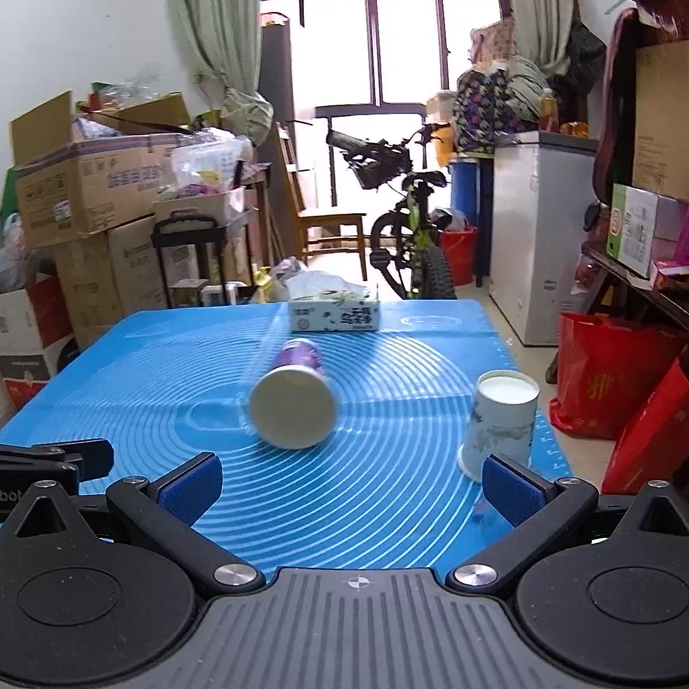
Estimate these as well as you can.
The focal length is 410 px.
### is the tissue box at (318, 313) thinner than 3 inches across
yes

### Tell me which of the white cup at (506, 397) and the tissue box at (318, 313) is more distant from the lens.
tissue box

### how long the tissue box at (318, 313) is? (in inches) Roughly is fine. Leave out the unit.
5

